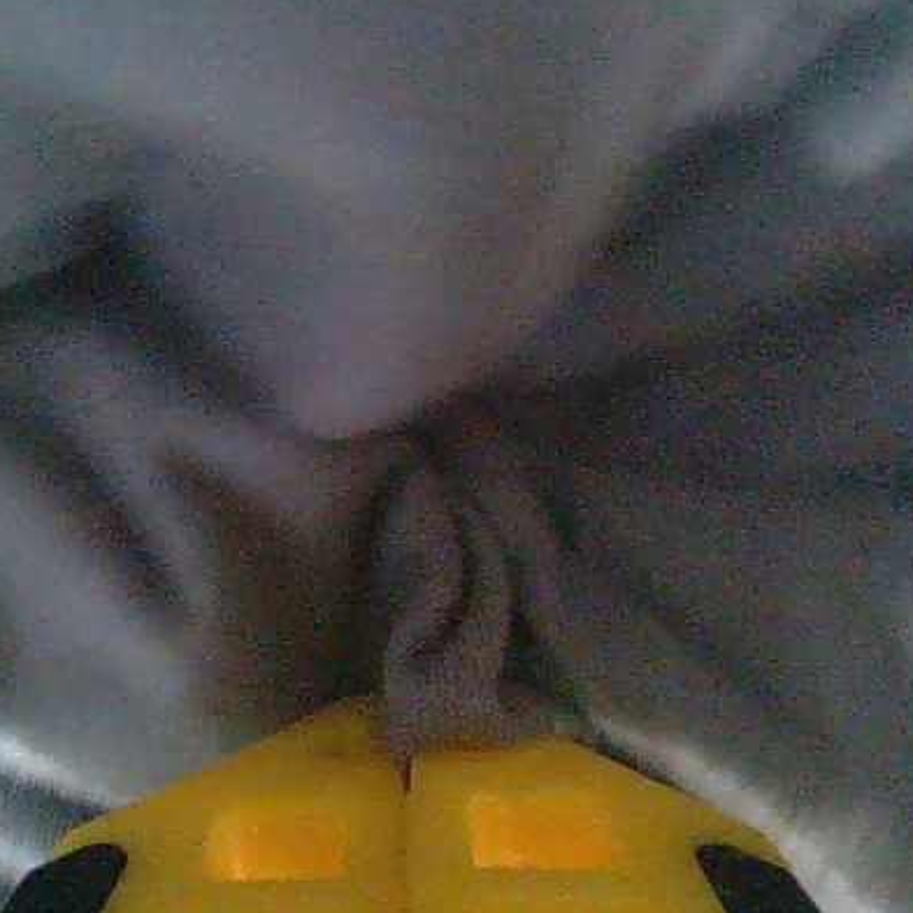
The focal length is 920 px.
To line the gripper up with the grey cloth at (695,247), it should move 28 mm to the right and 47 mm up.
For the fingertips to be even with the grey cloth at (695,247), the arm must advance 19 mm.
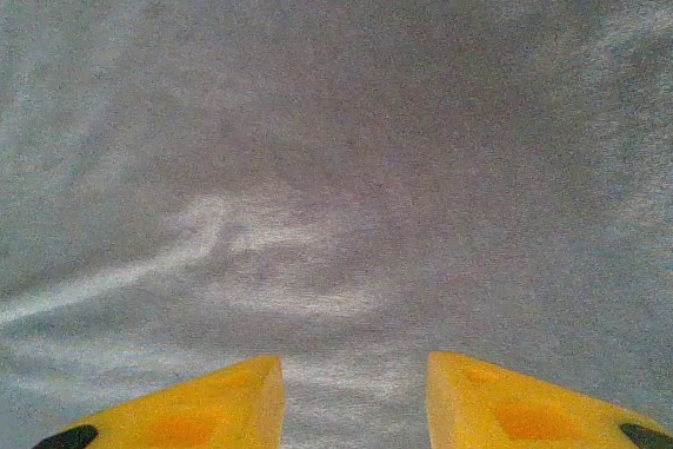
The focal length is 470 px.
To line the gripper up with the grey cloth at (348,149), it should move 1 mm to the left and 16 mm up.
For the fingertips to be even with the grey cloth at (348,149), the arm must advance 91 mm.
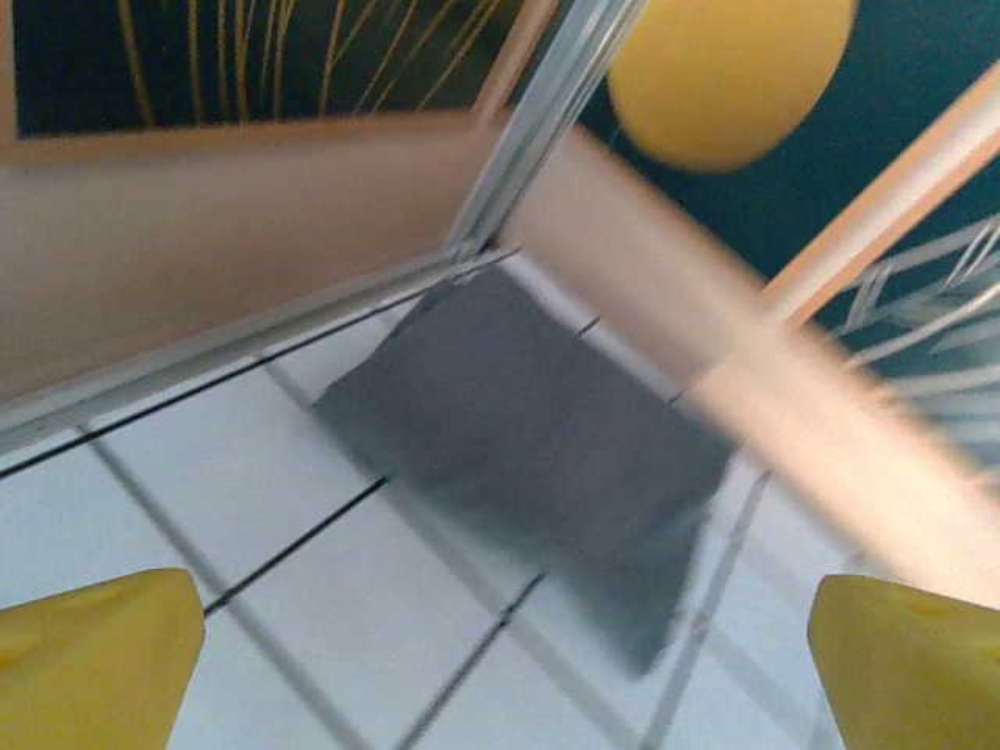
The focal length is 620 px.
For the fingertips to be even with the grey cloth at (485,407), the arm must advance 269 mm.
